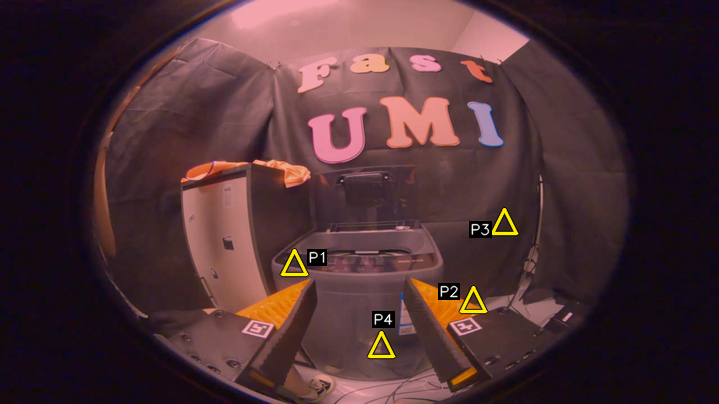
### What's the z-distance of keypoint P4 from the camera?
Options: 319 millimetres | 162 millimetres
319 millimetres

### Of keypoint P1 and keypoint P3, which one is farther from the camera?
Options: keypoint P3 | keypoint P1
keypoint P3

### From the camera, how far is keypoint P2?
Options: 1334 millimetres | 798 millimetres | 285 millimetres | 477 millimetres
798 millimetres

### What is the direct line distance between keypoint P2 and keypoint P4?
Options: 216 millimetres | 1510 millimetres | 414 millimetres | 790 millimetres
790 millimetres

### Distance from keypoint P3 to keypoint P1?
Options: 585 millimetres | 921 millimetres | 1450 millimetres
921 millimetres

